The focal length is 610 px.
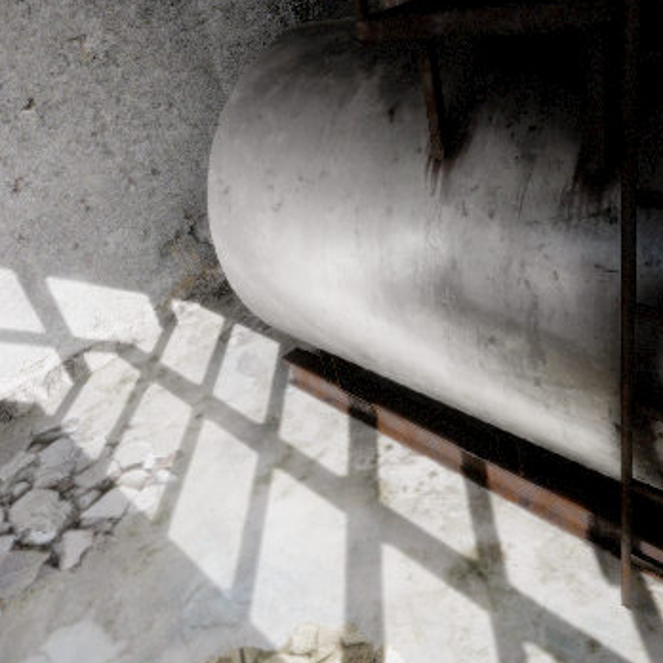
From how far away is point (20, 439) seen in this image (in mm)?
7643

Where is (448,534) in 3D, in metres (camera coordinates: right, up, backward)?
(0.98, -1.63, -5.21)

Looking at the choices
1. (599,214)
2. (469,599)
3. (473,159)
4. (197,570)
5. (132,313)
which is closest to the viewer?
(599,214)

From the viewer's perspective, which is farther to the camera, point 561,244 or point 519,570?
point 519,570

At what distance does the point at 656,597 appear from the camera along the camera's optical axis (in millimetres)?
4418

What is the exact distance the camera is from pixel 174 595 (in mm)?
5372

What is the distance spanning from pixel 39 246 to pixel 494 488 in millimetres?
5971

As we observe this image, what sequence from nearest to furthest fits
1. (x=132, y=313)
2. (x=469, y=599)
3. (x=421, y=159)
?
1. (x=421, y=159)
2. (x=469, y=599)
3. (x=132, y=313)

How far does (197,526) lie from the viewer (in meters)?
5.91

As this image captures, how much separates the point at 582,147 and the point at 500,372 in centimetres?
151

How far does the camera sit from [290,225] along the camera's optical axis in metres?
4.99

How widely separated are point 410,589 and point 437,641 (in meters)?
0.44

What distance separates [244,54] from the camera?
864cm

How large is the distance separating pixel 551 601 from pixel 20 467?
570cm

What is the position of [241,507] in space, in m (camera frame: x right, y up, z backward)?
(-0.83, -1.61, -5.97)

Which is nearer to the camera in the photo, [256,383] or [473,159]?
[473,159]

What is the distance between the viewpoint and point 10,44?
6.67 m

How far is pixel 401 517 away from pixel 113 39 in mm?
6515

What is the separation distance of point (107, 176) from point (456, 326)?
5.71 metres

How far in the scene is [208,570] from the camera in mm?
5488

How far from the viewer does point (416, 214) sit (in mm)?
4004

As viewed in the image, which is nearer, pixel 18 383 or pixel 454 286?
pixel 454 286

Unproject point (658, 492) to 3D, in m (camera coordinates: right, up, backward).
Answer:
(1.83, -0.88, -3.46)
